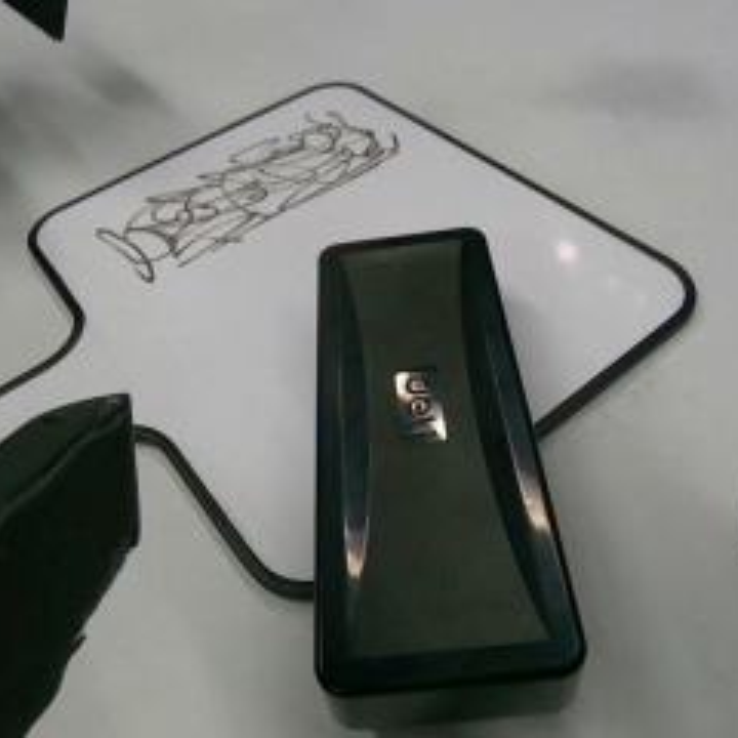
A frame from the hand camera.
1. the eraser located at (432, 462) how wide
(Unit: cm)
4.7 cm
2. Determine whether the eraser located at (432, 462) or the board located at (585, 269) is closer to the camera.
Going with the eraser.
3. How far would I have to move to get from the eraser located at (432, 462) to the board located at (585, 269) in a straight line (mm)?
About 106 mm apart.
